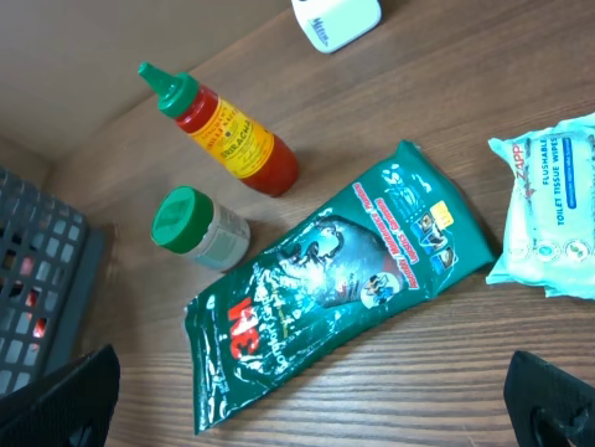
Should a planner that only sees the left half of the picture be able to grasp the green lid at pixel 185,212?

yes

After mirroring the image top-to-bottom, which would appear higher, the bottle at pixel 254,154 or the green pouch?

the green pouch

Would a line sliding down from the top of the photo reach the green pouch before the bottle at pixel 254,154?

no

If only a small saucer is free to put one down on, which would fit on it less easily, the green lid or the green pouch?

the green pouch

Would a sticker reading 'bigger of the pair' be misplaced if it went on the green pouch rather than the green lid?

no

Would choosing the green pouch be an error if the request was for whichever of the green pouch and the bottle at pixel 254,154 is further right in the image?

no

